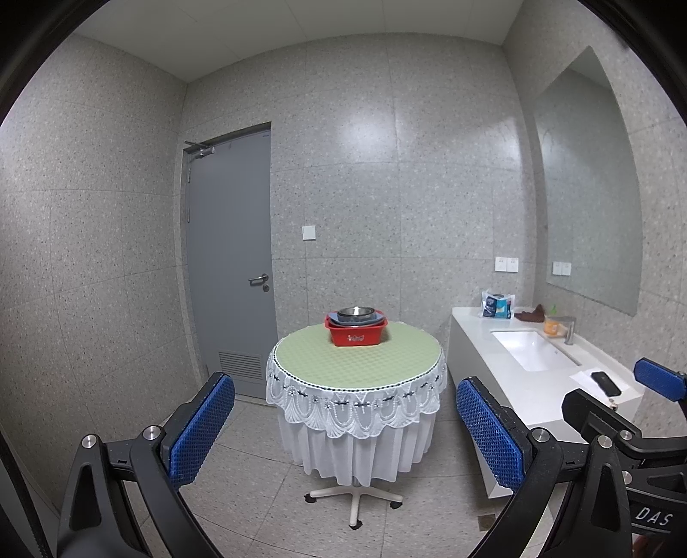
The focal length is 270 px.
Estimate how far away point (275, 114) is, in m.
1.49
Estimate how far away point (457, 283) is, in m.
1.50
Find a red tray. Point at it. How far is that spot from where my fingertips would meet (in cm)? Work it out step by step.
Where the fingertips would meet: pixel (341, 365), depth ≈ 13.1 cm
Red tray: pixel (344, 336), depth ≈ 89.6 cm
Forward = object depth − fingertip depth = 89.6 − 13.1 = 76.5 cm
Right of the fingertips ≈ 0.9 cm
Down from the fingertips ≈ 10.3 cm
Distance = √(forward² + right² + down²) = √(76.5² + 0.9² + 10.3²) = 77.2 cm
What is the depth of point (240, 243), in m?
1.76
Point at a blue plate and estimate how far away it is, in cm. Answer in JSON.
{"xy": [378, 316], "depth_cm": 92.6}
